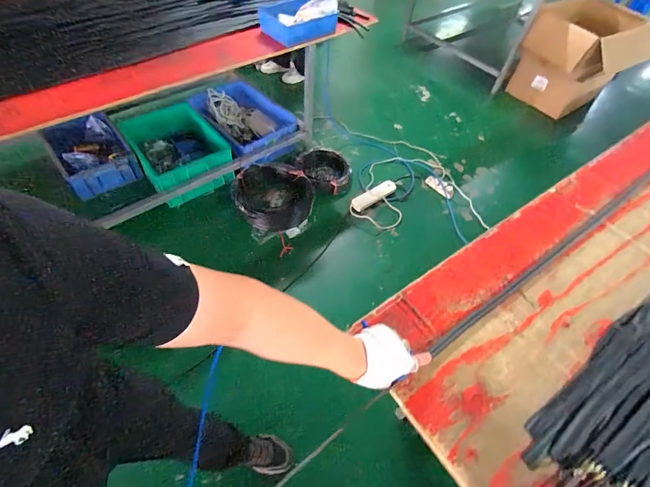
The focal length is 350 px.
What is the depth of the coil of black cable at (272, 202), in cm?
180.2
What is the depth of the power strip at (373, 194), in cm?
195.0
